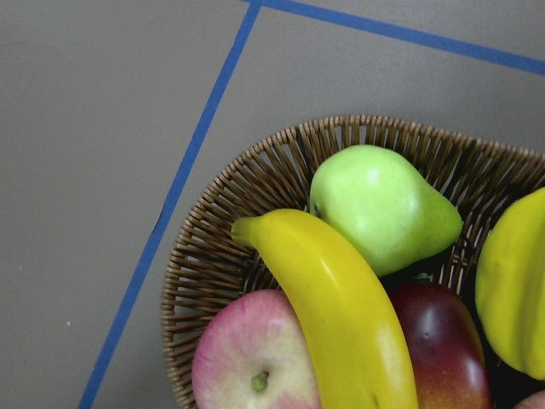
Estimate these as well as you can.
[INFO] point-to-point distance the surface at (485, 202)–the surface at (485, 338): 81 millimetres
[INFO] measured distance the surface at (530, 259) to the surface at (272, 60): 216 millimetres
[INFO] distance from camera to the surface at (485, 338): 218 millimetres
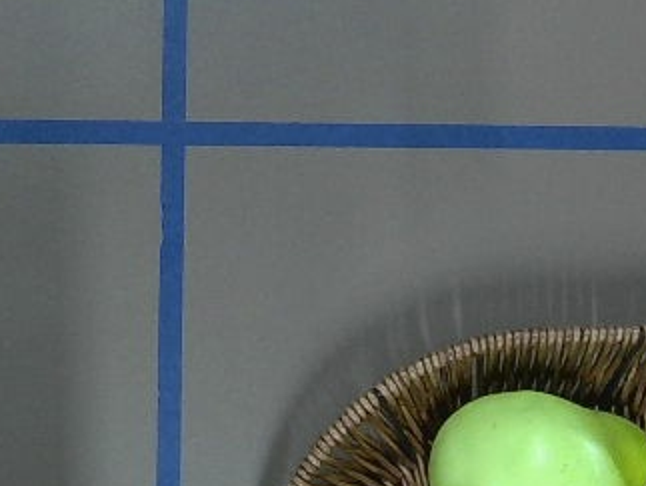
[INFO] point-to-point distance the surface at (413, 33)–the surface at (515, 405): 162 millimetres
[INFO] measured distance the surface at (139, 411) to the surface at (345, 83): 163 millimetres
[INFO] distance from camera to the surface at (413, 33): 398 millimetres
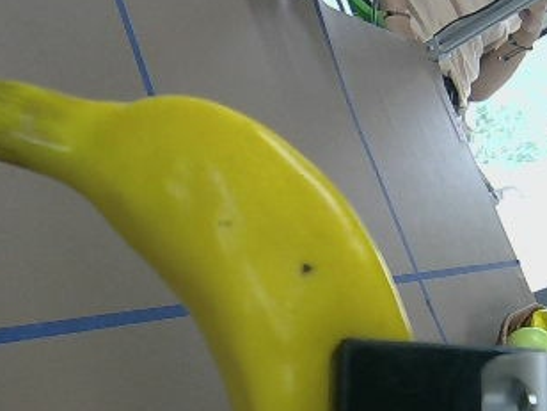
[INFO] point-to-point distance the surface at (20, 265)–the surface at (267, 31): 534 millimetres
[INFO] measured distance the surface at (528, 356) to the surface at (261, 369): 46 millimetres
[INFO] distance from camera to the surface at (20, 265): 534 millimetres
